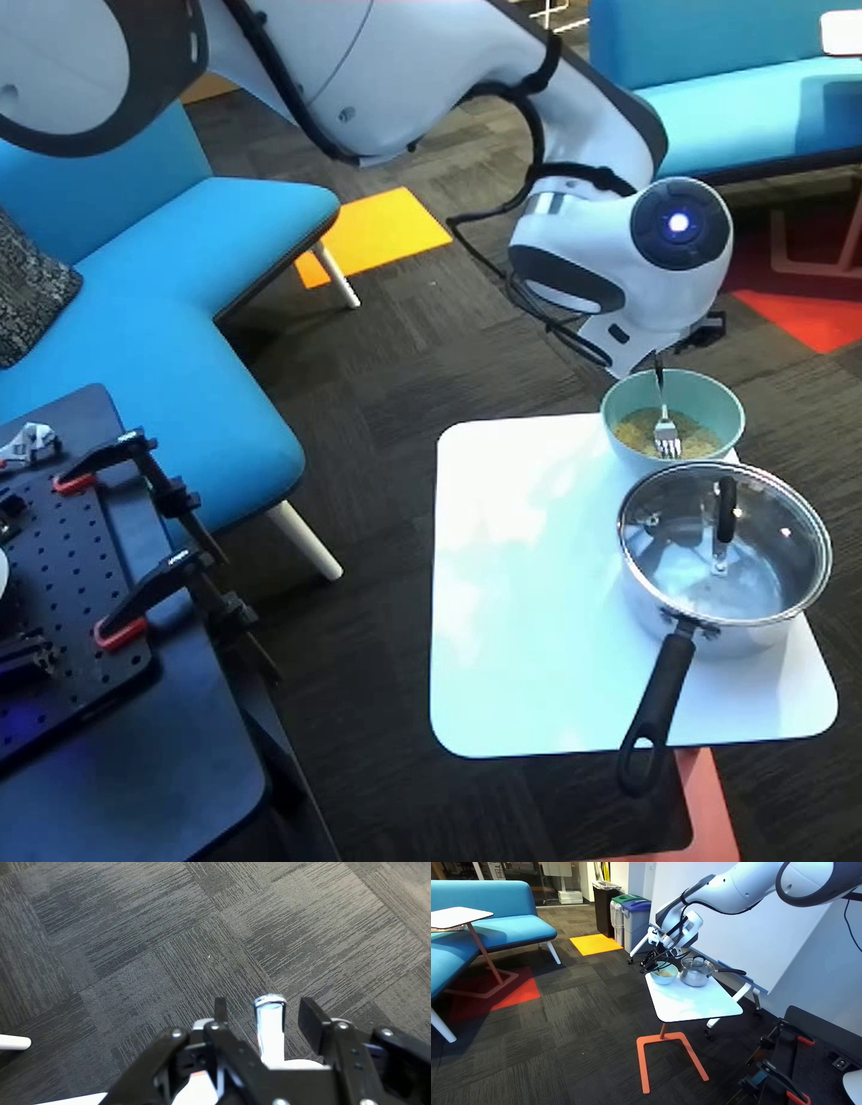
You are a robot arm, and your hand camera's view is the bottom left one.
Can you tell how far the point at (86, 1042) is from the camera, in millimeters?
861mm
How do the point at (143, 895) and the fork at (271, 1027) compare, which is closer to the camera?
the fork at (271, 1027)
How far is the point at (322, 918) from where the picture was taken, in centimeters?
104.5cm
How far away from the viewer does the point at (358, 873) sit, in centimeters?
112.1cm
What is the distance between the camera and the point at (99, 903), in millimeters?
1020mm
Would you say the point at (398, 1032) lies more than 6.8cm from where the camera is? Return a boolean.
true
